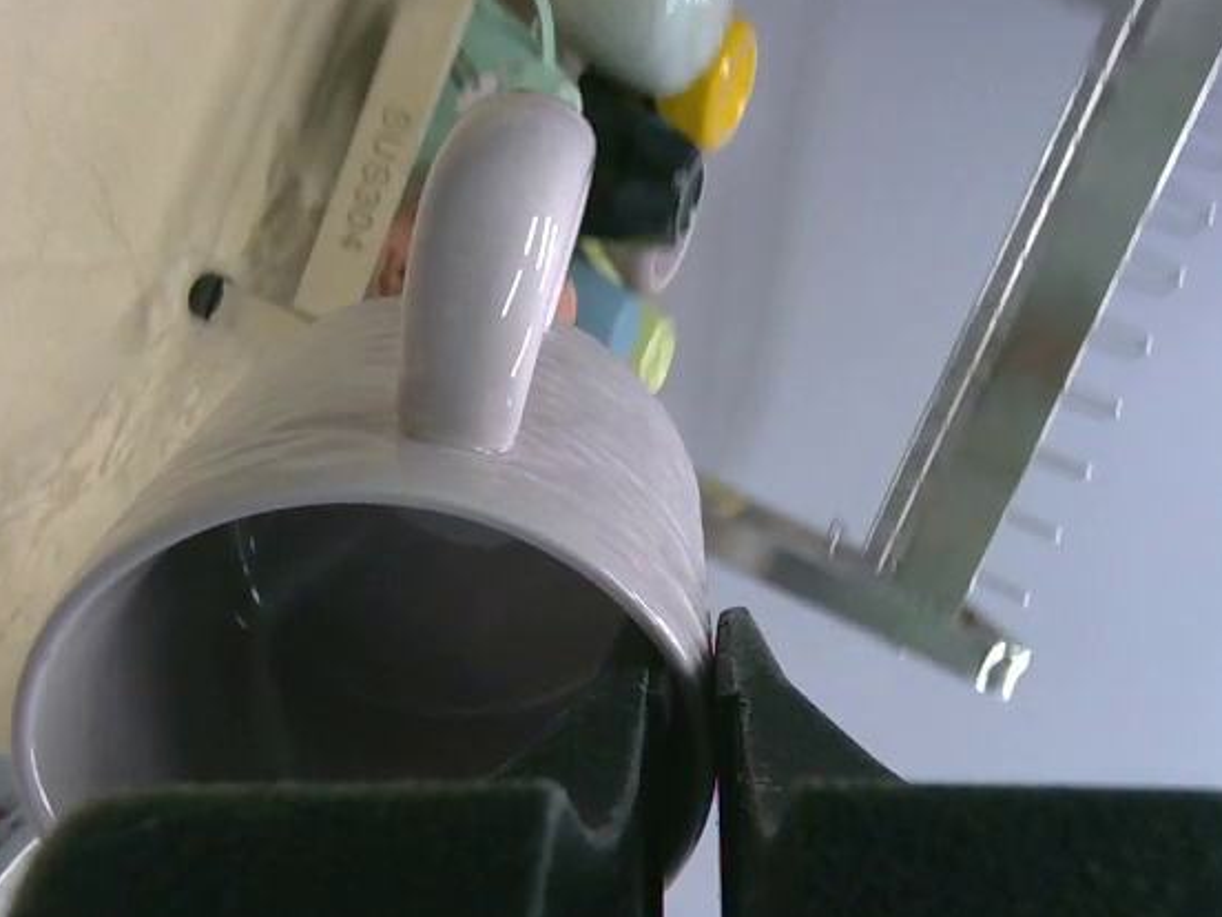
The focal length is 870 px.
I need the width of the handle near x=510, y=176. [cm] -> 1.8cm.
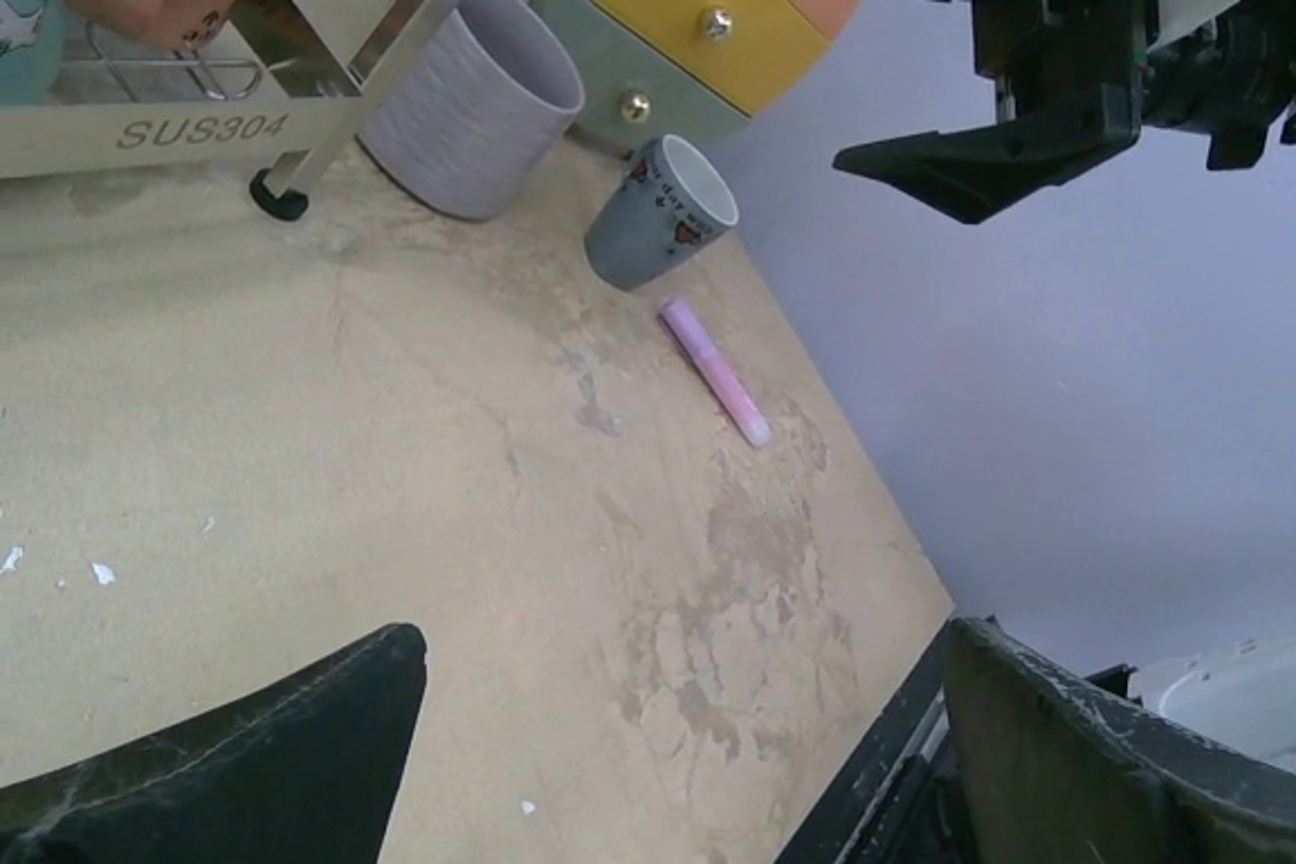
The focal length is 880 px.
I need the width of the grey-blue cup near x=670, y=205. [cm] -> 6.3cm.
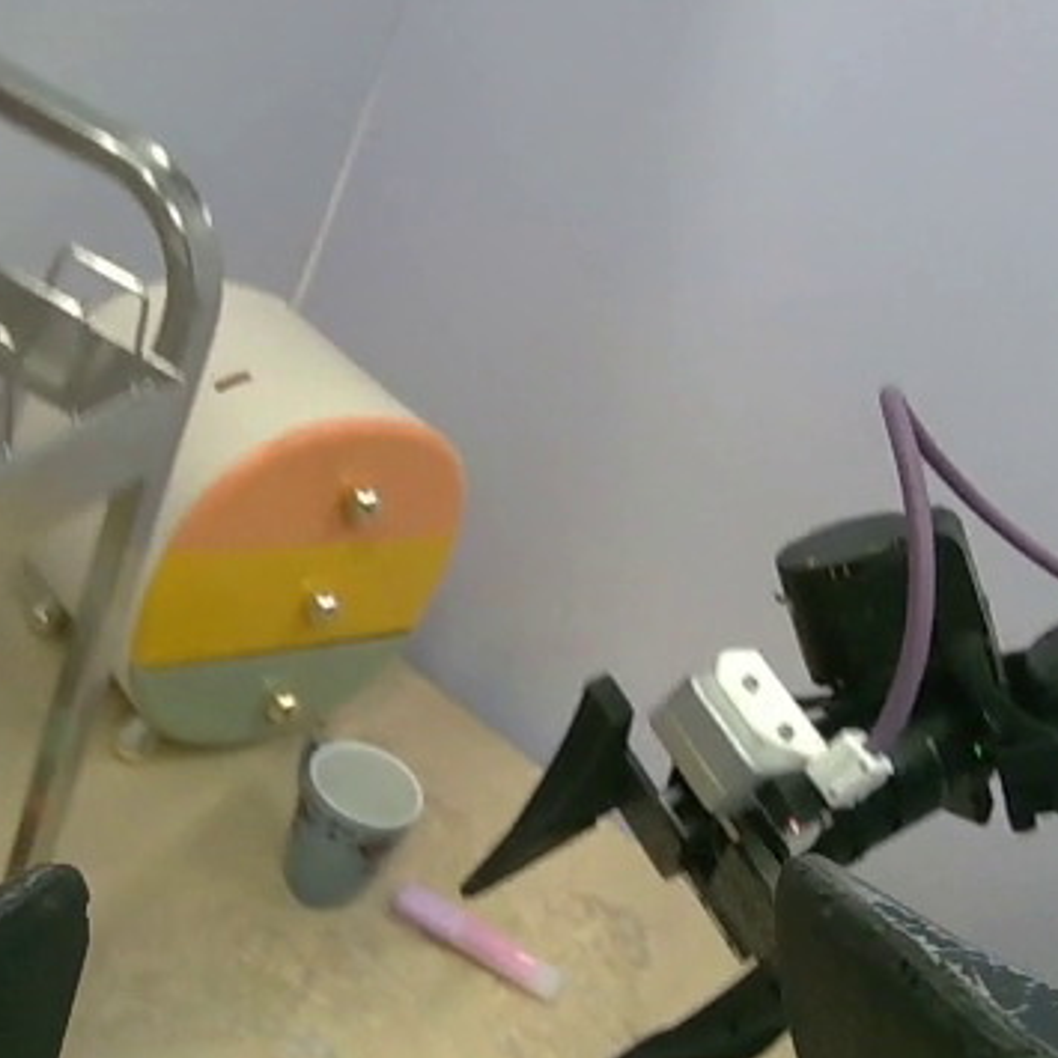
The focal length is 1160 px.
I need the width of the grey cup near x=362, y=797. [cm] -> 6.2cm.
